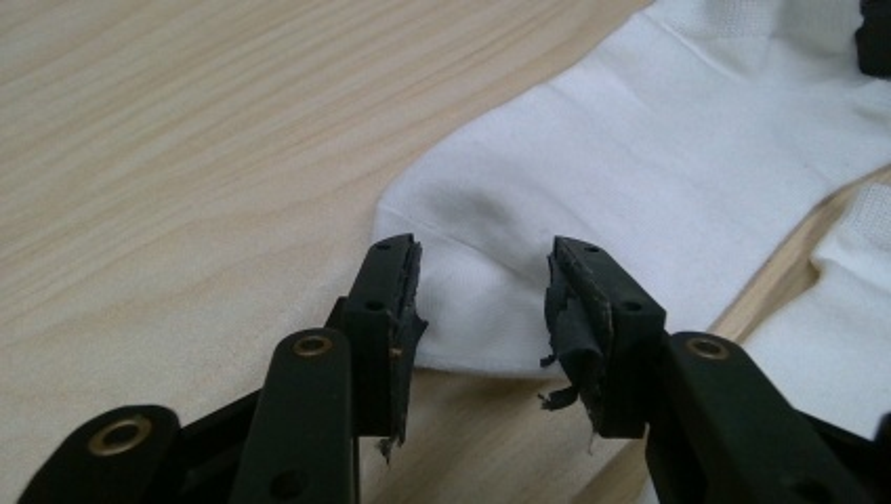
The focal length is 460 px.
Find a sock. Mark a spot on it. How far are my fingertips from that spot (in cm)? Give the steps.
Where the fingertips would meet: pixel (486, 278), depth ~ 11.2 cm
Sock: pixel (667, 156), depth ~ 12.6 cm
Forward = object depth - fingertip depth = 12.6 - 11.2 = 1.4 cm
Right of the fingertips ~ 5.1 cm
Down from the fingertips ~ -3.3 cm
Distance = sqrt(forward**2 + right**2 + down**2) = sqrt(1.4**2 + 5.1**2 + (-3.3)**2) = 6.2 cm
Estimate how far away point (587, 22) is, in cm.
16.7
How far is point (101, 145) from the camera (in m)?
0.129
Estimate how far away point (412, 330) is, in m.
0.087
